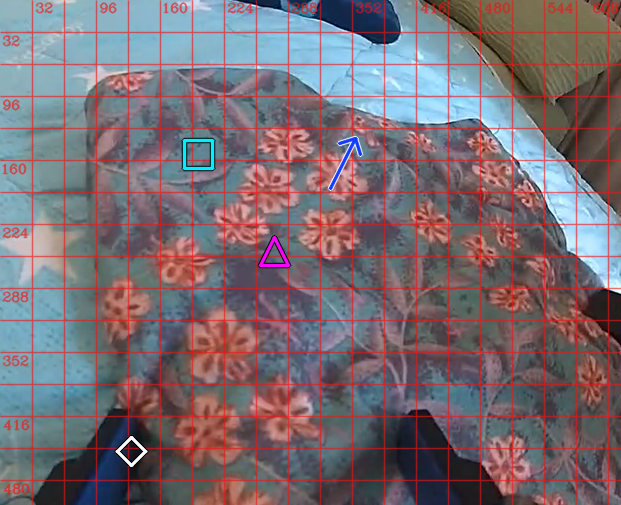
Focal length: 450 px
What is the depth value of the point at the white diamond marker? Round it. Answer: about 4 inches
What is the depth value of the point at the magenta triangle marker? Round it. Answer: about 5 inches
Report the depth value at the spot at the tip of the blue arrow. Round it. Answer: about 7 inches
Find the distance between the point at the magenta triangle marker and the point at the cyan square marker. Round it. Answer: about 2 inches
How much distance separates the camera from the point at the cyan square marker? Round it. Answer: about 6 inches
